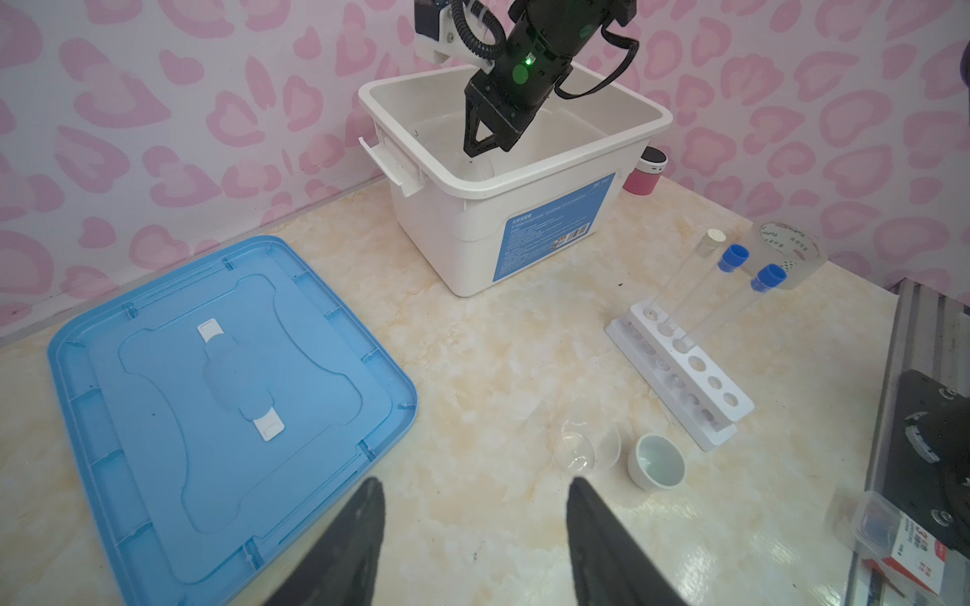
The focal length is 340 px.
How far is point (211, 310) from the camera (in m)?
0.393
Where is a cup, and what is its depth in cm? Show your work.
Location: (655, 461)
Endpoints: (627, 462), (684, 462)
Apparent size = 684 - 627 = 57 px
True size ≈ 5.0 cm
Depth = focal length * true size / apparent size = 340 * 5.0 / 57 = 29.8 cm
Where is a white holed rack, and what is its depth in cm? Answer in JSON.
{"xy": [698, 392], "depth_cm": 33.5}
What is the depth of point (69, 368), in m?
0.340
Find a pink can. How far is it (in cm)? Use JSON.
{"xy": [641, 182], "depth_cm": 59.9}
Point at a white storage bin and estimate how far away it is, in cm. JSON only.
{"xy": [490, 211], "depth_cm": 32.9}
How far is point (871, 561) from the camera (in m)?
0.294
